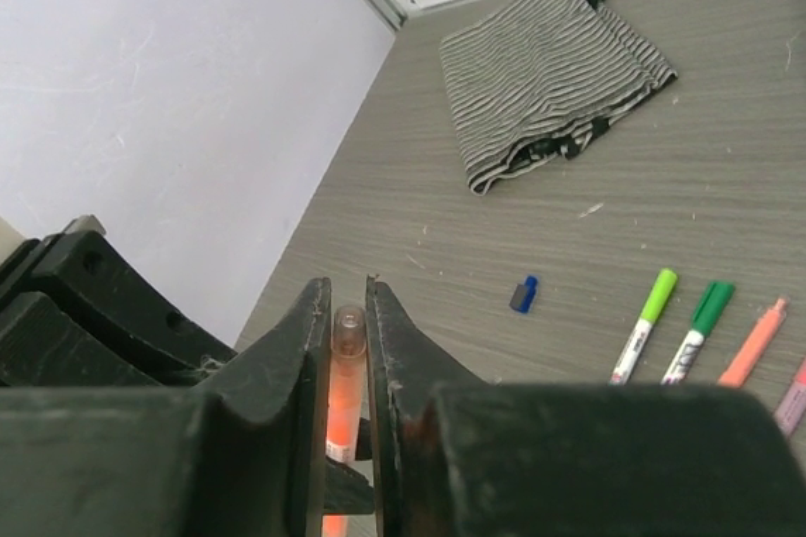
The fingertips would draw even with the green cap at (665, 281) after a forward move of 14.5 centimetres.
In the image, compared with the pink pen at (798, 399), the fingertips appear higher.
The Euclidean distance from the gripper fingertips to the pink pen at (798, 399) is 32.8 centimetres.
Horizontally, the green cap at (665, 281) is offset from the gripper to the right.
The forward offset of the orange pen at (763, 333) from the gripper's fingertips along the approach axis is 9.0 centimetres.
